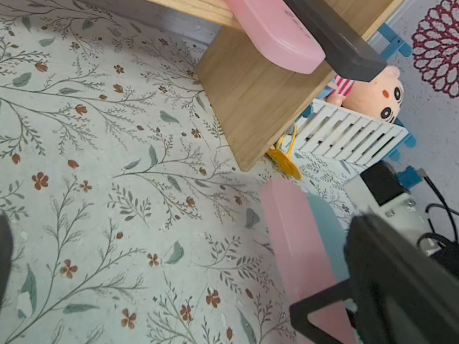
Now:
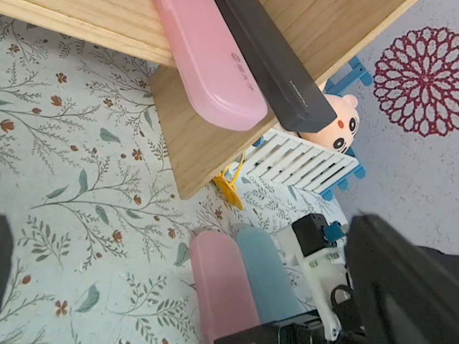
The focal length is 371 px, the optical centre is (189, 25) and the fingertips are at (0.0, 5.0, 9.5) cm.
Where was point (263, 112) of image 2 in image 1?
[321, 56]
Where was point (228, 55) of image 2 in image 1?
[282, 11]
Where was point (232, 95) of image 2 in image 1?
[294, 39]
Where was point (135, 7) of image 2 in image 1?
out of view
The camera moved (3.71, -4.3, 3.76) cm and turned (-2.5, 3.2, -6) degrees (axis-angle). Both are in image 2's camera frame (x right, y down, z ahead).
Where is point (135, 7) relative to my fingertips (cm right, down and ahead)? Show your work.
In image 1: out of view, so can't triangulate
Depth ≈ 33.0 cm
Right of the camera = (x - centre x) × depth / focal length = (135 - 189) × 33.0 / 371 = -4.8 cm
Down from the camera = (y - centre y) × depth / focal length = (7 - 25) × 33.0 / 371 = -1.6 cm
From the fingertips = (right, down, depth) - fingertips = (-4.8, -1.6, 33.0) - (0.0, 5.0, 9.5) = (-4.8, -6.6, 23.5) cm
If I closed now, would that point be between the fingertips? no
